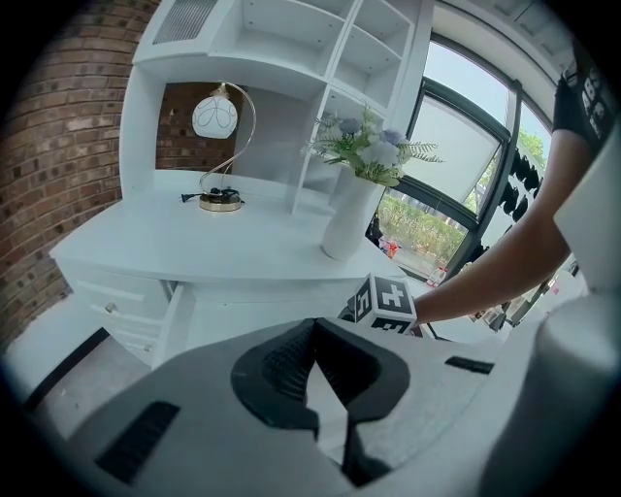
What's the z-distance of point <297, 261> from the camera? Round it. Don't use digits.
Thirteen inches
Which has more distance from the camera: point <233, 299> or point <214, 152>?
Point <214, 152>
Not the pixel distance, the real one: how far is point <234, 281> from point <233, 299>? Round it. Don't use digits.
Four inches
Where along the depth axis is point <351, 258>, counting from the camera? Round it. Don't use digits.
Sixteen inches
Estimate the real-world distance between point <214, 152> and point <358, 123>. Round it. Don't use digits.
Forty-two inches
